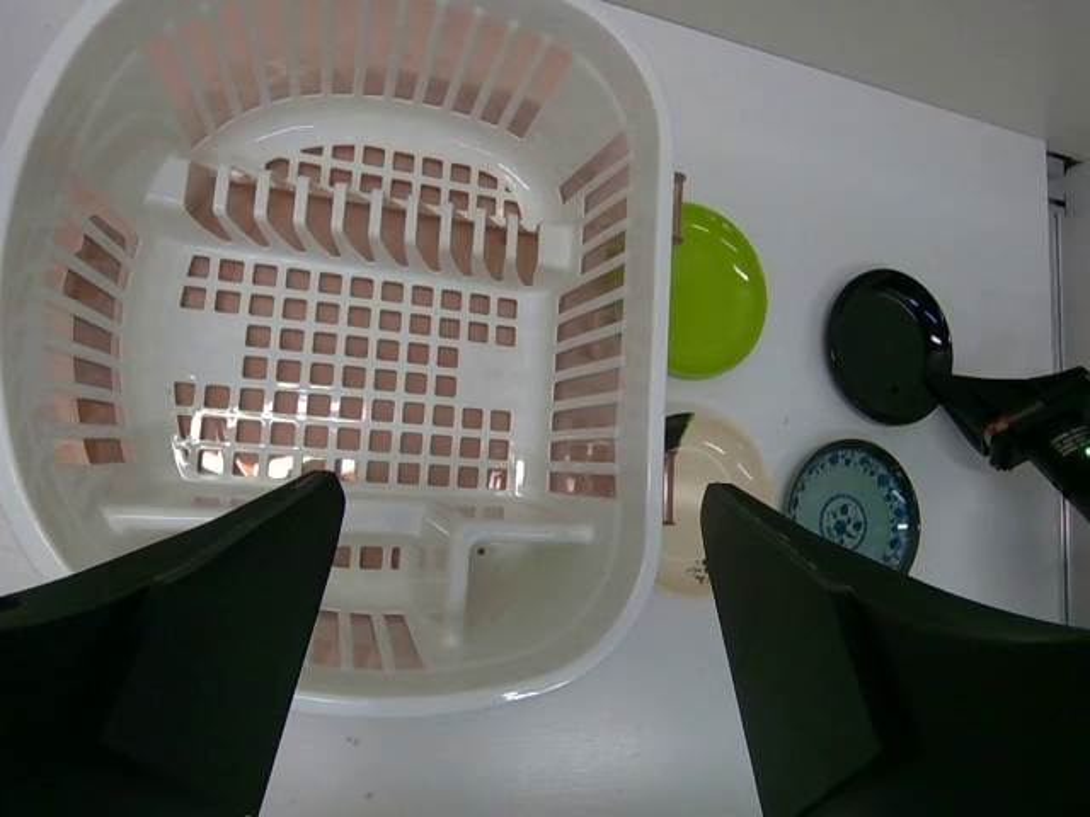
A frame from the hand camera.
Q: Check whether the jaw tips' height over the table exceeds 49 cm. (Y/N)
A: N
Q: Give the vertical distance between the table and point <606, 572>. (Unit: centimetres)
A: 14.6
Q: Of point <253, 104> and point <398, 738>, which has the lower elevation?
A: point <398, 738>
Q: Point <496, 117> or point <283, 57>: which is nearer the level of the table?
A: point <496, 117>
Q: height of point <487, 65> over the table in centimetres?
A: 7.3
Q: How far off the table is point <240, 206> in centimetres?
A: 4.0
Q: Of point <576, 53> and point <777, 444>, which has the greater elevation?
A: point <576, 53>
